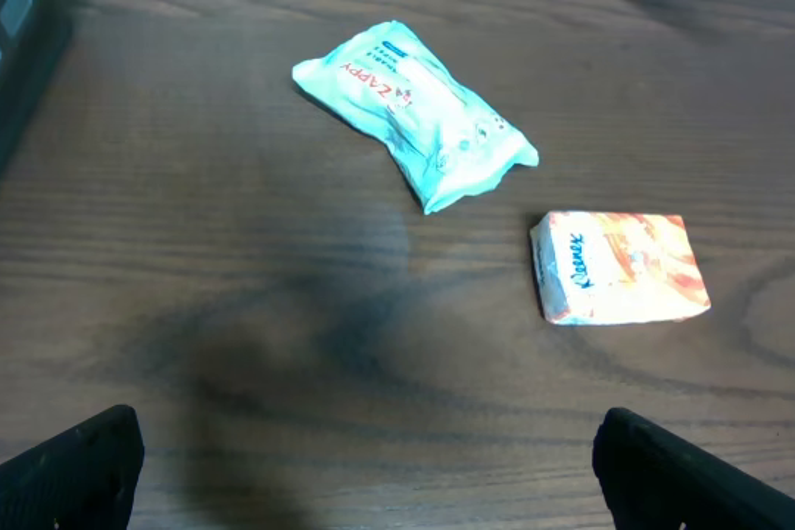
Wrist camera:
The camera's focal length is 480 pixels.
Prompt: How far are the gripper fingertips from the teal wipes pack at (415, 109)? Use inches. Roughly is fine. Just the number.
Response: 7

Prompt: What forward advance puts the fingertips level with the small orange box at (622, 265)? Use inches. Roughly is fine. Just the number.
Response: 5

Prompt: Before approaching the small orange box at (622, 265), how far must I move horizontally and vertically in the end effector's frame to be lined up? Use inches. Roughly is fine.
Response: right 5, then down 1

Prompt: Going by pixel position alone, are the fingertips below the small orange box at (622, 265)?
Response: yes

